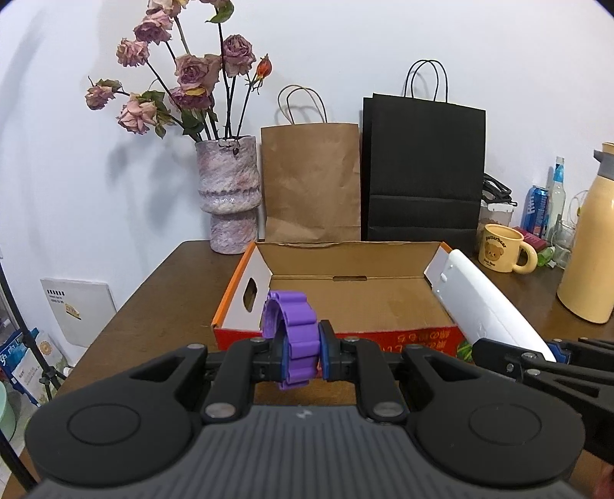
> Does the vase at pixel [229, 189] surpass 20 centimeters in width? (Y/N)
N
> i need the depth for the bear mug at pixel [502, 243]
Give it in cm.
48.6 centimeters
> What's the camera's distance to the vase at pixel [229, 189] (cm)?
53.0 centimeters
